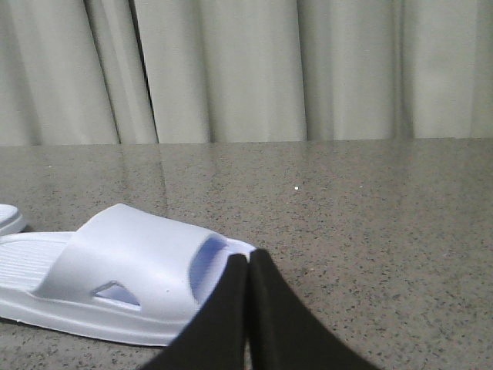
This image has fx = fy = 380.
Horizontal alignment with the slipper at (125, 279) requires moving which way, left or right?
Left
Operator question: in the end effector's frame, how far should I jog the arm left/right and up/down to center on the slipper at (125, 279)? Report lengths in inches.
2.9 in left, 2.6 in down
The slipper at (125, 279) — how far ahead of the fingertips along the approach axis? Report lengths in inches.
3.7 in
